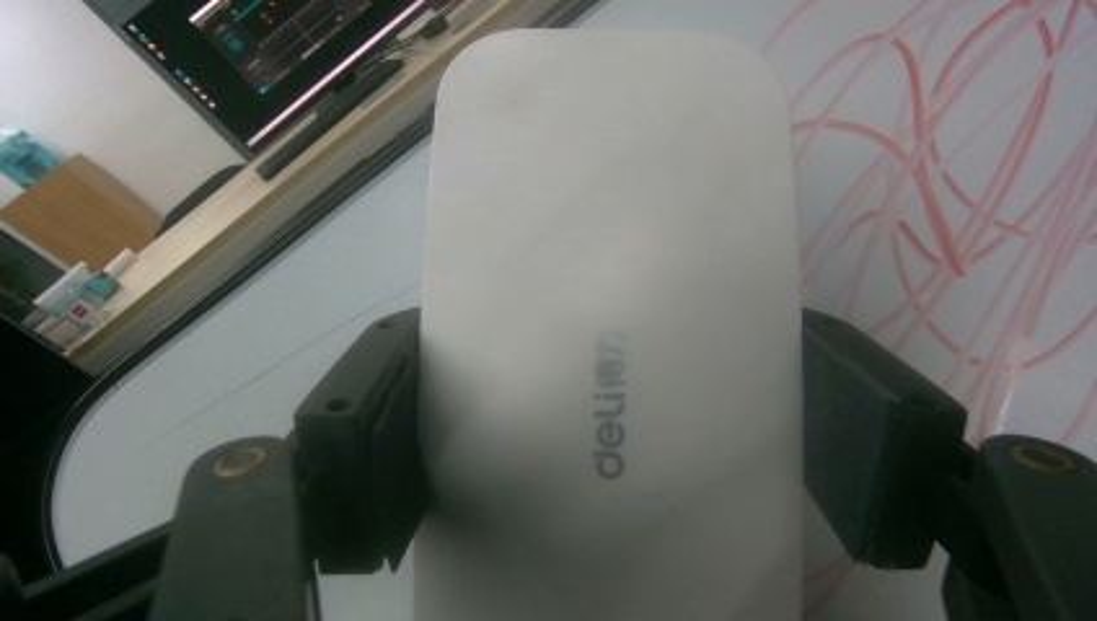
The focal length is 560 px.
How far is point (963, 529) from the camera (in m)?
0.07
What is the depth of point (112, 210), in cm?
409.5
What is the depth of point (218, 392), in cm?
12.2
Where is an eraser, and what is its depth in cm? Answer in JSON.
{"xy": [609, 322], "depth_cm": 8.8}
